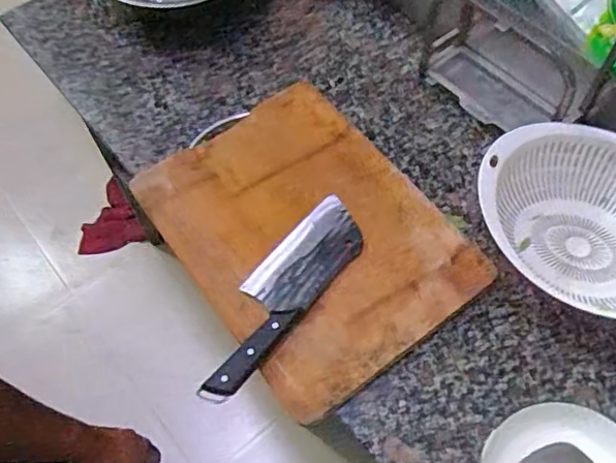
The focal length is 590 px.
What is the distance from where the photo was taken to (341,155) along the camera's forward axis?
31.14 inches

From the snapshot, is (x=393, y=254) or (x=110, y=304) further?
(x=110, y=304)

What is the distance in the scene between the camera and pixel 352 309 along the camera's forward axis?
27.37 inches

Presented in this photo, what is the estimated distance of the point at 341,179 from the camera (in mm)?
779

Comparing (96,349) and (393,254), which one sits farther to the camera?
(96,349)

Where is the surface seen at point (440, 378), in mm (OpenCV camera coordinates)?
(150, 167, 666)

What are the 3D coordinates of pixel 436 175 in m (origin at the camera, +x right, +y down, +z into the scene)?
(0.174, -0.076, 0.797)

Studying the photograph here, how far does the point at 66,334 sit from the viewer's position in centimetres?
145.4

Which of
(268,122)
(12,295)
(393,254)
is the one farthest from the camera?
(12,295)

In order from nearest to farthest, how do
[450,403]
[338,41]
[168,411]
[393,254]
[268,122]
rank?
1. [450,403]
2. [393,254]
3. [268,122]
4. [338,41]
5. [168,411]

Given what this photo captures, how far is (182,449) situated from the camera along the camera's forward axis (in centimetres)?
132.8

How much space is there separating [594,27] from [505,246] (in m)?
0.29

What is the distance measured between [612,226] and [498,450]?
30.6cm

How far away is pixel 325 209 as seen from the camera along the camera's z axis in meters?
0.74

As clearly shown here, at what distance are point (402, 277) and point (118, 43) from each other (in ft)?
1.93

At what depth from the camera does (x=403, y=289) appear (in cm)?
70.2

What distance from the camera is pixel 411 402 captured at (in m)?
0.66

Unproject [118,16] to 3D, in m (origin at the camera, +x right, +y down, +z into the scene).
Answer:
(-0.307, -0.348, 0.953)

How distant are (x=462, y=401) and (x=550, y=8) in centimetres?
51.5

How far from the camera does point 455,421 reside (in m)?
0.64

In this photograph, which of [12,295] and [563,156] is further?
[12,295]

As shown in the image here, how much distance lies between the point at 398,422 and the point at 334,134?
0.38 m

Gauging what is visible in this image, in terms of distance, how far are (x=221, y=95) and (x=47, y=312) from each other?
0.90 m
